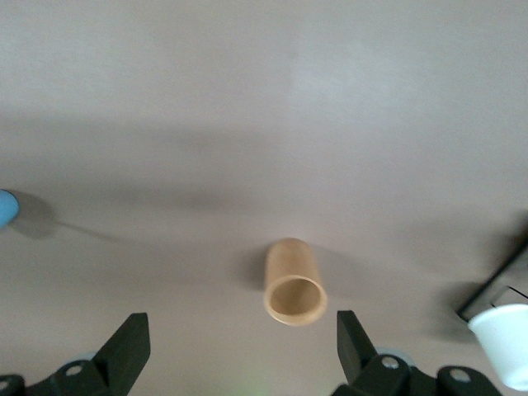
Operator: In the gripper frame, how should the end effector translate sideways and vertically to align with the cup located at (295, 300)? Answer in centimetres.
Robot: Move the gripper 6.0 cm right and 13.4 cm down.
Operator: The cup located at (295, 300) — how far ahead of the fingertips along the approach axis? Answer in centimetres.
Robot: Approx. 31.5 cm.
